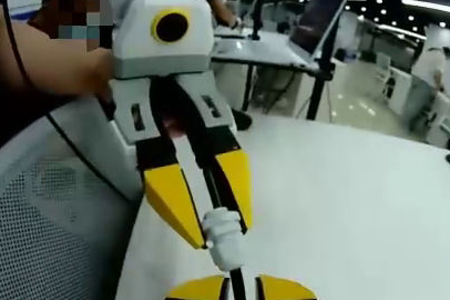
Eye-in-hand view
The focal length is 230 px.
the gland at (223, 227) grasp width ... 0.02 metres
